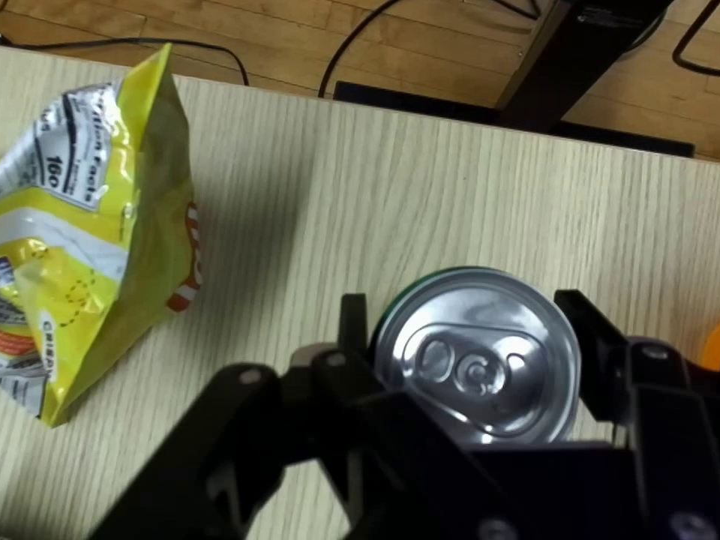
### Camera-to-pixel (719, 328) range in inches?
That's 9.6 inches.

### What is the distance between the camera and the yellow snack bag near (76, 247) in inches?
I'd estimate 7.3 inches.

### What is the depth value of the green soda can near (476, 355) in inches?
Roughly 5.5 inches.

